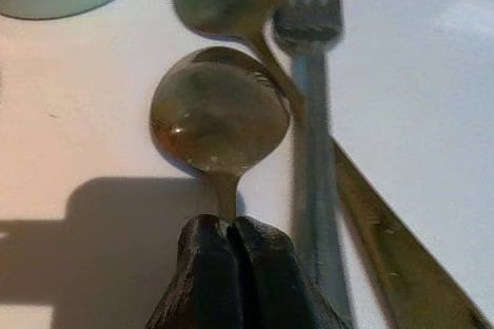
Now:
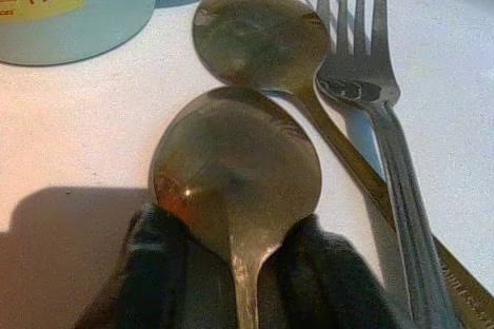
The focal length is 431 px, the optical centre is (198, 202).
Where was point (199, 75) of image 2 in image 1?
[175, 26]
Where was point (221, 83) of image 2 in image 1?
[193, 34]
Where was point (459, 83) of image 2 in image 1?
[404, 29]
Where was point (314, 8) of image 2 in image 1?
out of view
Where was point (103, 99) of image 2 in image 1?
[92, 46]
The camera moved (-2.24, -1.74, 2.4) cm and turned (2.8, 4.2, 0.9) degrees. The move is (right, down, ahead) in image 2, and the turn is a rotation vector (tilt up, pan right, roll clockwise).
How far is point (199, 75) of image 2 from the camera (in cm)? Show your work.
Same point in image 1: (175, 26)
Lens distortion: small
Corrected for the turn = (175, 26) rotated by (-2.8, -4.2, -0.9) degrees = (141, 50)
Disparity in x = 141 − 199 = -58 px
Pixels from centre = 141 − 198 = -57 px
Depth = (focal length × move right − pixels from centre × move ahead) / disparity = (431 × (-2.24) − (-57) × 2.4) / (-58) = (-965.44 − (-136.8)) / (-58) = -828.64 / (-58) = 14.3 cm
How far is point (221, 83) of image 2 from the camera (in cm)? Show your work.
Same point in image 1: (193, 34)
Lens distortion: small
Corrected for the turn = (193, 34) rotated by (-2.8, -4.2, -0.9) degrees = (159, 58)
Disparity in x = 159 − 221 = -62 px
Pixels from centre = 159 − 198 = -39 px
Depth = (focal length × move right − pixels from centre × move ahead) / disparity = (431 × (-2.24) − (-39) × 2.4) / (-62) = (-965.44 − (-93.6)) / (-62) = -871.84 / (-62) = 14.1 cm
